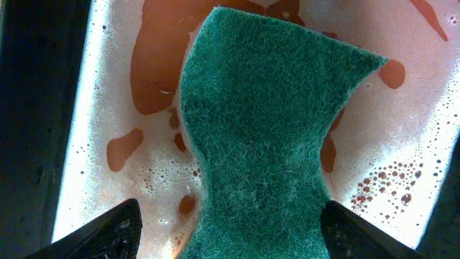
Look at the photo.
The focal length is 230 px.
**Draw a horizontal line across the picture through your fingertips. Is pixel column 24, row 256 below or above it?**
below

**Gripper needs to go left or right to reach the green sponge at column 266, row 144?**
right

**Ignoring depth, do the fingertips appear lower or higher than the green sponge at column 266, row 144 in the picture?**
lower

